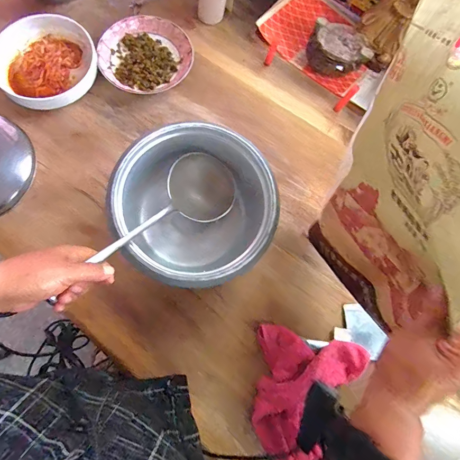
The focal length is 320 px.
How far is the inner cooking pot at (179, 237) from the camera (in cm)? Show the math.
Edges: (105, 204), (279, 204)
True size: about 28.6 cm
Apparent size = 279 - 105 = 174 px
Depth = focal length * true size / apparent size = 320 * 28.6 / 174 = 52.6 cm
